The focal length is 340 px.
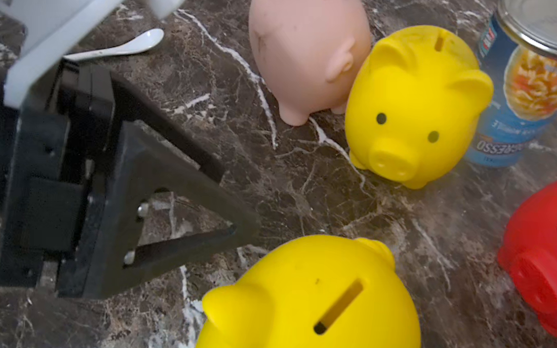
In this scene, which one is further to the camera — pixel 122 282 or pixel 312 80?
pixel 312 80

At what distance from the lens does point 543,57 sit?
23.5 cm

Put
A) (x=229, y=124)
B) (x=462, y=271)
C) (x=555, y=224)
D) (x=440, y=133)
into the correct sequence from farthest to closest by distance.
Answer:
(x=229, y=124), (x=462, y=271), (x=440, y=133), (x=555, y=224)

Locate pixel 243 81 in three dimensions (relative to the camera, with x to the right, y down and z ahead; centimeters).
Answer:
(-3.4, -8.6, 37.2)

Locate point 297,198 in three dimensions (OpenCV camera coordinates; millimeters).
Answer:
(17, 20, 288)

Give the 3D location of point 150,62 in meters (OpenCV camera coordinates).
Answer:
(-0.129, -0.103, 0.384)

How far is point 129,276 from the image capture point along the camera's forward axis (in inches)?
5.75

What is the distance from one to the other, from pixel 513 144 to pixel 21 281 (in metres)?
0.34

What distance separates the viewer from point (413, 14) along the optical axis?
461 mm

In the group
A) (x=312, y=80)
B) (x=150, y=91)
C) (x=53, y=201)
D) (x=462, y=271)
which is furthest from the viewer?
(x=150, y=91)

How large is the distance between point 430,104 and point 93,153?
194mm

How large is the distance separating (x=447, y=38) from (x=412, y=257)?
0.15 metres

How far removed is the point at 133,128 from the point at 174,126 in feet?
0.28

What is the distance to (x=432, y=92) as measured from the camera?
224mm

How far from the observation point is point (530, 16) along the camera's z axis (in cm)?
25.2

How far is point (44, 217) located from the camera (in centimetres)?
12.7

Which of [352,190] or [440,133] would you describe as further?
[352,190]

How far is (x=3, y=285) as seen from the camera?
0.427ft

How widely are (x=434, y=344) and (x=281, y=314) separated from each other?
151mm

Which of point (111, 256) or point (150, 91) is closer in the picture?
point (111, 256)

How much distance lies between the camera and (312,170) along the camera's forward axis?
0.31m

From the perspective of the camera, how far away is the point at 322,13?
0.27 m

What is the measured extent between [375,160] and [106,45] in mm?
311
